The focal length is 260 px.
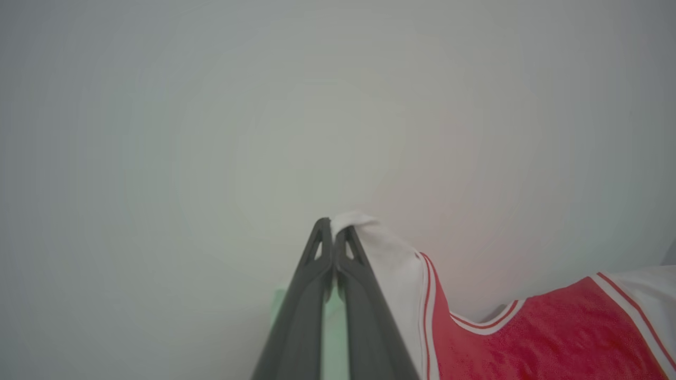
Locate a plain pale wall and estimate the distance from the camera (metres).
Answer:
(263, 105), 0.218 metres

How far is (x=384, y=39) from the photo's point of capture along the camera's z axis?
0.228m

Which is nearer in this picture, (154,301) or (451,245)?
(154,301)

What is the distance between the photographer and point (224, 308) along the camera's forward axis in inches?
8.68

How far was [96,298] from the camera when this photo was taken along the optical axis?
194mm

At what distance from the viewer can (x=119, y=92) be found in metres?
0.192

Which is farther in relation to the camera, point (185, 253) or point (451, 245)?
point (451, 245)

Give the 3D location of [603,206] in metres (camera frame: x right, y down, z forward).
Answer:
(0.325, 0.028, 0.301)

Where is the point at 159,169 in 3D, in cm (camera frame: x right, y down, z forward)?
(-14.1, -1.1, 20.4)

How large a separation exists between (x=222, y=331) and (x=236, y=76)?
212mm

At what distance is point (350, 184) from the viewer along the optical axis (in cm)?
24.1

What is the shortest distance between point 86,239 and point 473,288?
14.01 inches

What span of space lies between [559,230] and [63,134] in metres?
0.476

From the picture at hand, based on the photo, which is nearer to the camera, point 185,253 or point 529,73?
point 185,253

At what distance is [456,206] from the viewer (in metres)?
0.261

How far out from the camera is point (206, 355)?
207mm

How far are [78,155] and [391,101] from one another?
254mm

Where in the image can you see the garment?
[527, 338]

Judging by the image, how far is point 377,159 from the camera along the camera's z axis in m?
0.243
